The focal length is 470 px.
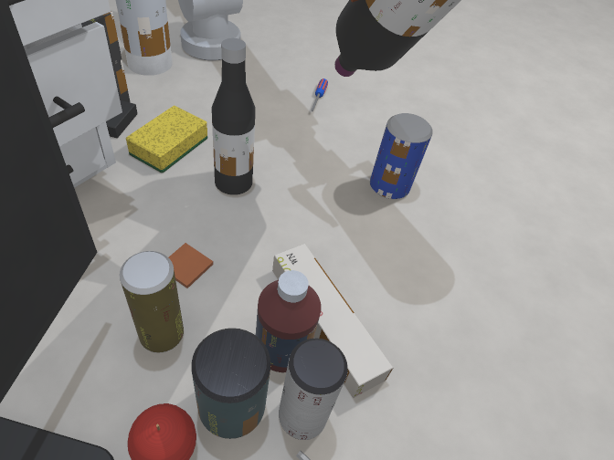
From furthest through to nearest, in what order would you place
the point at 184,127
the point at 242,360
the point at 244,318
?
the point at 184,127 > the point at 244,318 > the point at 242,360

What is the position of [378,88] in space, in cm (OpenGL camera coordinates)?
(14.3, 28.7, -96.7)

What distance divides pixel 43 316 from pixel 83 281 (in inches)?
7.73

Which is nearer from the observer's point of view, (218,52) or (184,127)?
(184,127)

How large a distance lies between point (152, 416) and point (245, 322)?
17.1cm

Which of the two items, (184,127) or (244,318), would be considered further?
(184,127)

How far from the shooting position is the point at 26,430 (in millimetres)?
465

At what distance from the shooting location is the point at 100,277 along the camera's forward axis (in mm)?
602

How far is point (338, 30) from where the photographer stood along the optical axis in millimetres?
546

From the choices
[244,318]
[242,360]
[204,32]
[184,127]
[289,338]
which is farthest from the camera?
[204,32]

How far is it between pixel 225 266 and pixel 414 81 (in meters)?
0.61

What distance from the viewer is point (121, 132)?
0.79 m

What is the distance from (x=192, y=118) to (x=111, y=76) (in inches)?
9.46

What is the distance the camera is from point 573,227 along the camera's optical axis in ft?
2.51

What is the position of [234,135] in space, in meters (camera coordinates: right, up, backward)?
(-0.100, 0.129, -0.640)

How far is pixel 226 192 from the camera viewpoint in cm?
72.4

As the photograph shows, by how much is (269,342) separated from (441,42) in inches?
35.52

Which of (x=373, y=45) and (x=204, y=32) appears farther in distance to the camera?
(x=204, y=32)

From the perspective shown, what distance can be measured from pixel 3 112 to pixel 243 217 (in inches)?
16.30

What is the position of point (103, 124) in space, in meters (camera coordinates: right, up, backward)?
(-0.301, 0.156, -0.682)

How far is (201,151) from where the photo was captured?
2.573 ft

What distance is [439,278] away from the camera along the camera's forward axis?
66.8cm

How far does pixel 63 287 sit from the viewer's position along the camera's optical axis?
430mm
